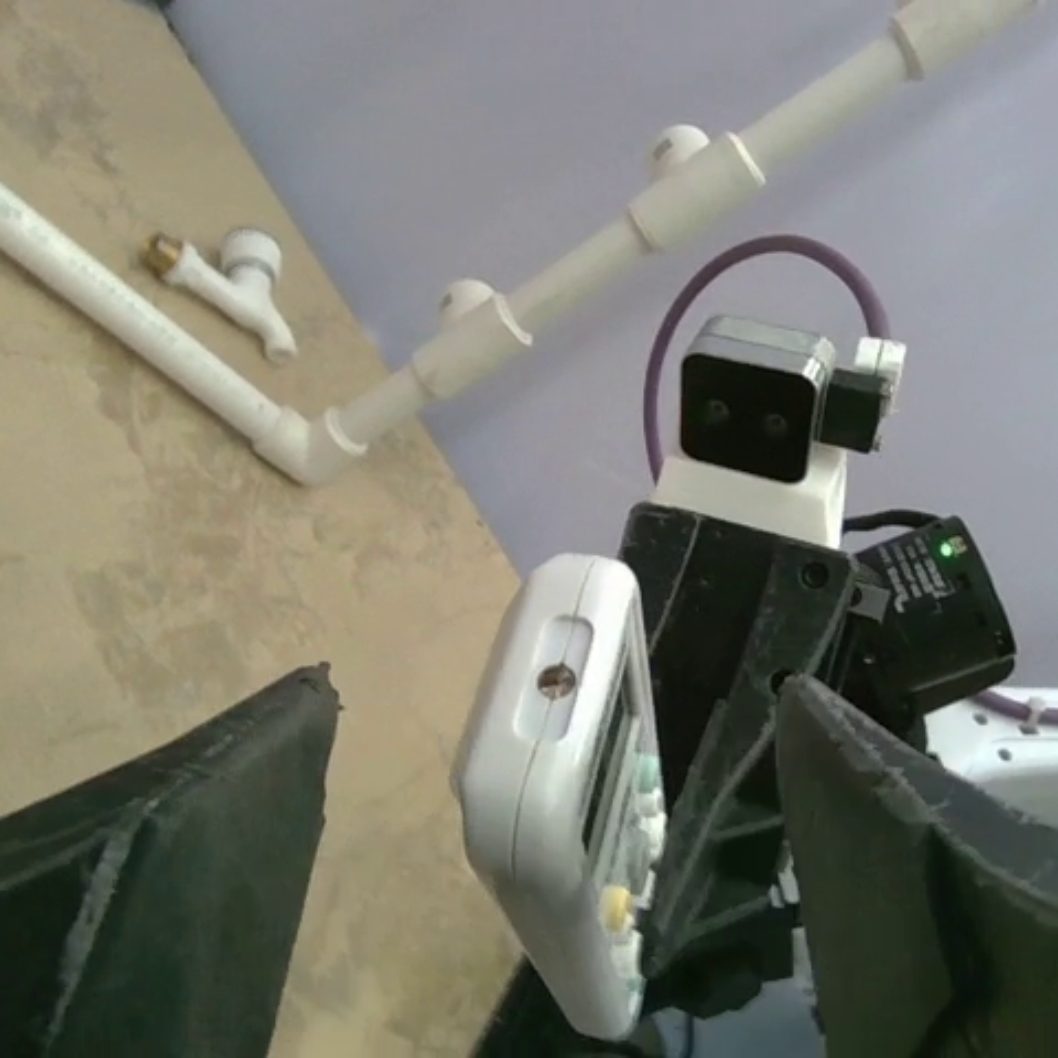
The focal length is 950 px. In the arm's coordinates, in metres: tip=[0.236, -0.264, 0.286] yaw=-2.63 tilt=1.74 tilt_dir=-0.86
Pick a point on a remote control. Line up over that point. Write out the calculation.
Remote control: pixel (554, 776)
Where the gripper would land: (554, 692)
Offset right in the image ≈ -0.007 m
Offset up in the image ≈ -0.026 m
Image right, in the arm's axes = (cos(yaw), sin(yaw)) = (cos(-2.63), sin(-2.63)) = (-0.872, -0.490)
Image up, in the arm's axes = (-sin(yaw), cos(yaw)) = (0.490, -0.872)
Move = offset right · image right + offset up · image up = -0.007 · (-0.872, -0.490) + (-0.026) · (0.490, -0.872) = (-0.007, 0.026) m
Target = tip + move = (0.236, -0.264) + (-0.007, 0.026) = (0.229, -0.238) m
Length of the move = √((-0.007)² + 0.026²) = 0.027 m
Lined up before moving (within 0.02 m)? 0.027 ≥ 0.02, so no
